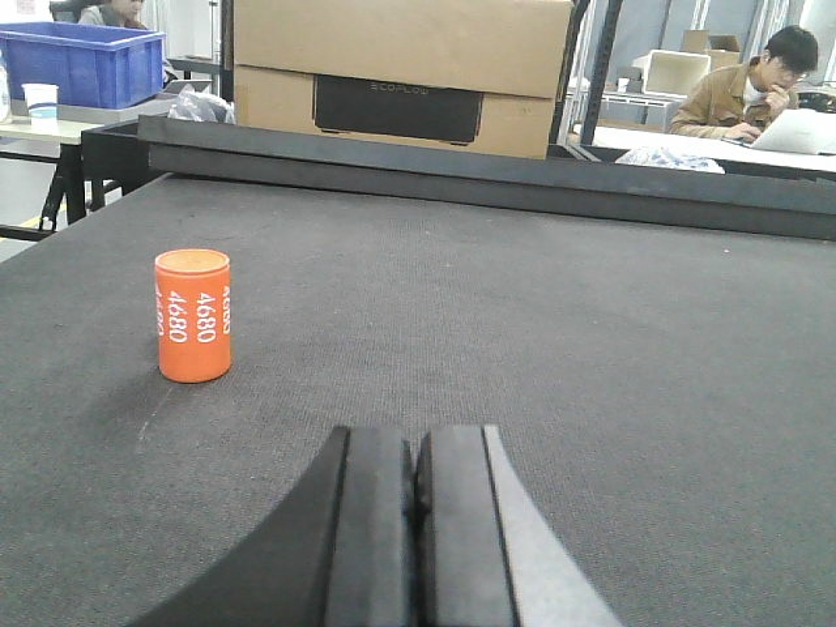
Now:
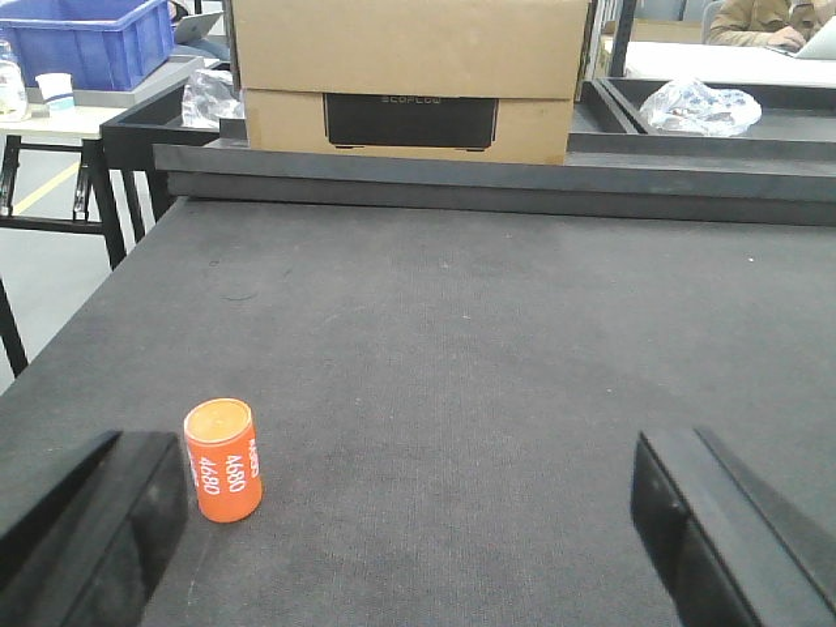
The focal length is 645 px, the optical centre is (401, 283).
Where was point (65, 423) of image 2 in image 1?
[17, 305]
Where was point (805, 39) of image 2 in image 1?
[760, 132]
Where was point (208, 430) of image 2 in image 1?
[181, 265]
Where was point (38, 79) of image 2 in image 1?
[24, 86]
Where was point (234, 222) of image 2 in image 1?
[213, 193]
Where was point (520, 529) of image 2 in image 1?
[509, 406]
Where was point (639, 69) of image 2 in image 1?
[607, 142]
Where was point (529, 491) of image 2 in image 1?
[517, 381]
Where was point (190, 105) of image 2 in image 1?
hidden
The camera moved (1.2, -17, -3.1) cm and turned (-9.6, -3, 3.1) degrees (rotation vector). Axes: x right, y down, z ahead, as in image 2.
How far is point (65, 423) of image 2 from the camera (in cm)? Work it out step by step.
In image 1: (17, 305)
Lens distortion: small
With the camera's turn undone = (17, 305) rotated by (9.6, 3, -3.1) degrees = (58, 217)
Parallax in y = 217 - 423 = -206 px
Pixels from centre = 217 - 283 = -66 px
Depth = (focal length · move down - pixels from centre · move ahead) / parallax = (645 · (-17) - (-66) · (-3.1)) / (-206) = (-10965 - 204.6) / (-206) = -11169.6 / (-206) = 54.2 cm
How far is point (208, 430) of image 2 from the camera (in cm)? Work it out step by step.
In image 1: (181, 265)
Lens distortion: small
With the camera's turn undone = (181, 265) rotated by (9.6, 3, -3.1) degrees = (211, 168)
Parallax in y = 168 - 430 = -262 px
Pixels from centre = 168 - 283 = -115 px
Depth = (focal length · move down - pixels from centre · move ahead) / parallax = (645 · (-17) - (-115) · (-3.1)) / (-262) = (-10965 - 356.5) / (-262) = -11321.5 / (-262) = 43.2 cm
